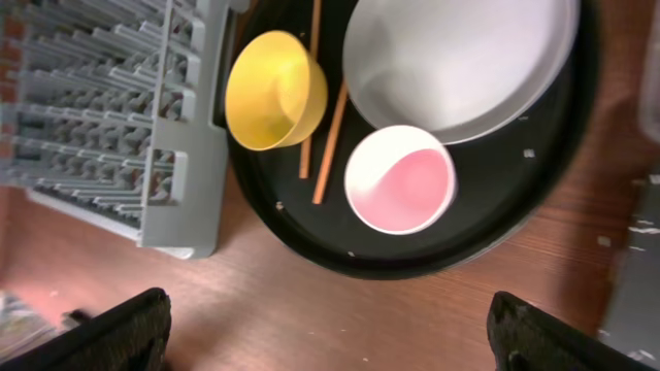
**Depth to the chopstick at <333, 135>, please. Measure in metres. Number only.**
0.350

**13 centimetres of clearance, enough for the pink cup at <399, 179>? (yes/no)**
yes

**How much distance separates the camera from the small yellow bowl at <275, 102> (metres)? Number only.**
0.391

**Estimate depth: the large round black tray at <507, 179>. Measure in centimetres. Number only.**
27.5

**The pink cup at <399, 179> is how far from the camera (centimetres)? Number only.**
26.3

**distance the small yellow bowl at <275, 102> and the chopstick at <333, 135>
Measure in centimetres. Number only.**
9.0

